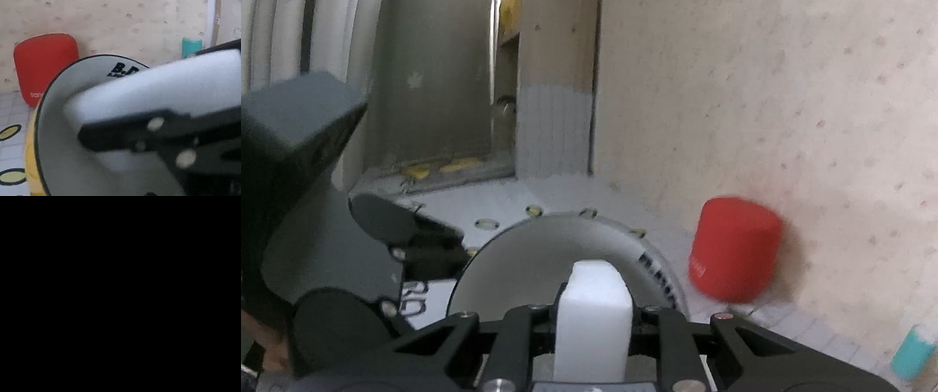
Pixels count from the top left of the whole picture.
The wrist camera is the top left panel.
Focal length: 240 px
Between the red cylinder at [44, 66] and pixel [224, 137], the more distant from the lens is the red cylinder at [44, 66].
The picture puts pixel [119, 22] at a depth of 0.318 metres.
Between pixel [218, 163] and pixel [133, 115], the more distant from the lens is pixel [133, 115].
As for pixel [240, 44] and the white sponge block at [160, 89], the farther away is pixel [240, 44].
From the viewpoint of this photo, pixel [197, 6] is 0.324 metres away.
